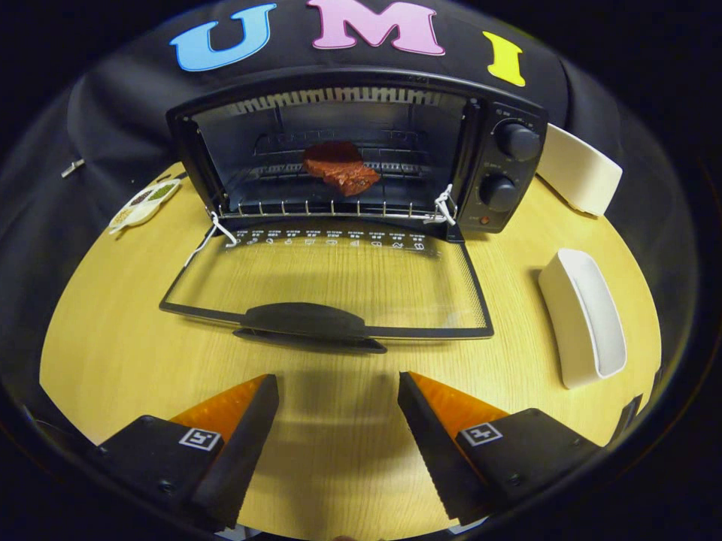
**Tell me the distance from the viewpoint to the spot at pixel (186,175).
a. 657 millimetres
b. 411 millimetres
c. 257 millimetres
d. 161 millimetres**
b

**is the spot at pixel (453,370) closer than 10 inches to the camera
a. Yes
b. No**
a

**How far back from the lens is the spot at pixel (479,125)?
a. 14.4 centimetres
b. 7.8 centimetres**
a

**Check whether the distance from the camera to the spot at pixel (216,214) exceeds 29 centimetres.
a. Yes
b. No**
b

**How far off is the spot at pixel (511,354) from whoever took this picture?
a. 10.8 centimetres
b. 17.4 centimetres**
b

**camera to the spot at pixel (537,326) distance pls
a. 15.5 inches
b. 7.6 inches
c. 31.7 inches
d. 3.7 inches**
b

